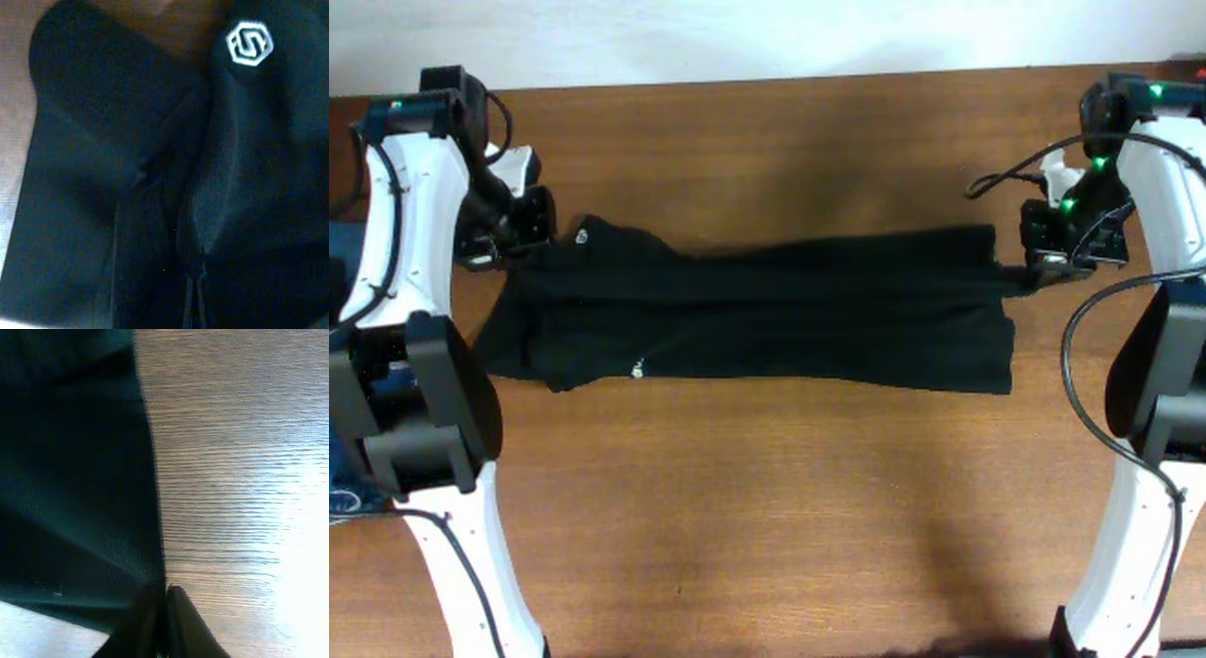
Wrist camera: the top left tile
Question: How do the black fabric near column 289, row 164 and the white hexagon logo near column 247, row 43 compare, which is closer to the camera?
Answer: The closer one is the white hexagon logo.

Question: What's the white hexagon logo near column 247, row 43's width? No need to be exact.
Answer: I'd say 2 cm.

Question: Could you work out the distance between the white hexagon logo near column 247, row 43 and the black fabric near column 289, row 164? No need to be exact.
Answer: Roughly 7 cm in a straight line.

